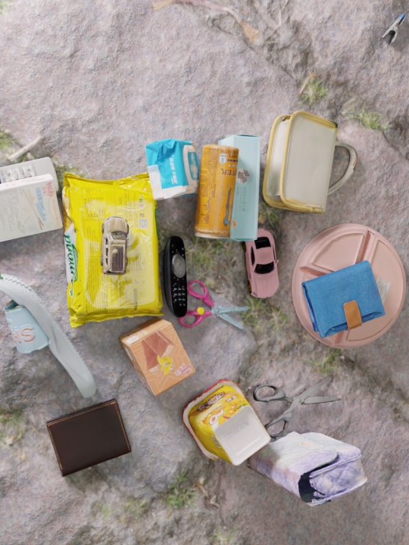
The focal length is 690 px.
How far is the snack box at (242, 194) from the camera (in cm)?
116.2
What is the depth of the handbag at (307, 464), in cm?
116.2
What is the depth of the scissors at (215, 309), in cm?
119.6
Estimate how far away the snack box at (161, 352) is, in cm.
113.0
